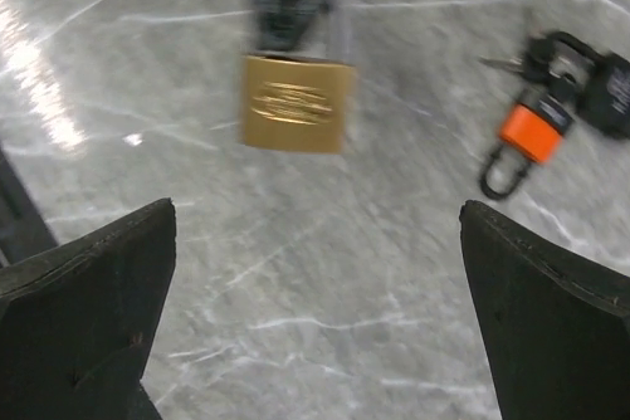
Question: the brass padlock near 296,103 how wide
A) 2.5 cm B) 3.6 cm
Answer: B)

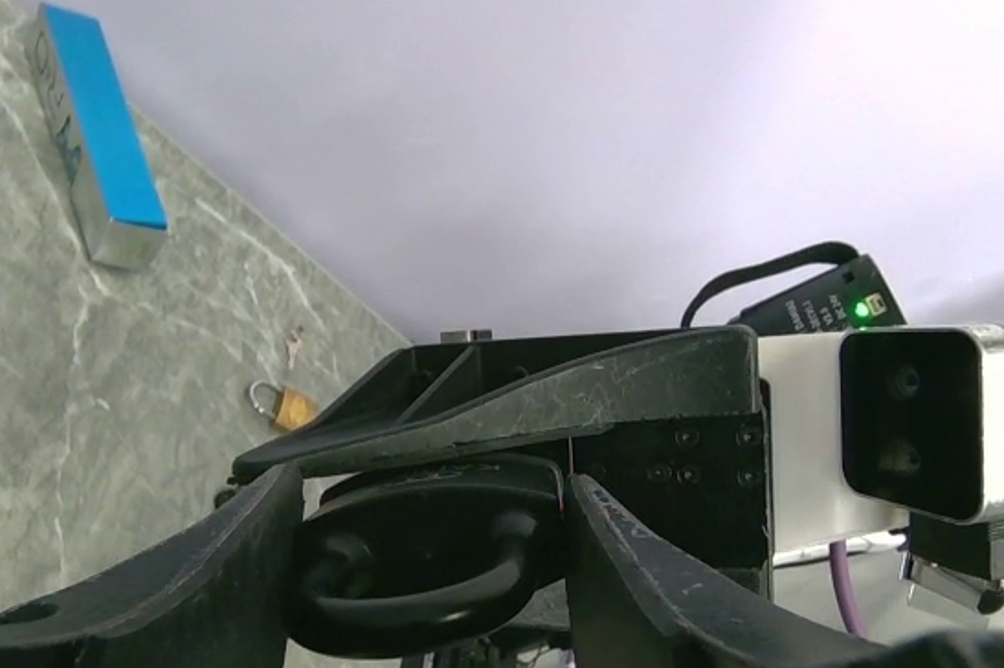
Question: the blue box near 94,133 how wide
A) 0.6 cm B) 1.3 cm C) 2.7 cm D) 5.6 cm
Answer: D)

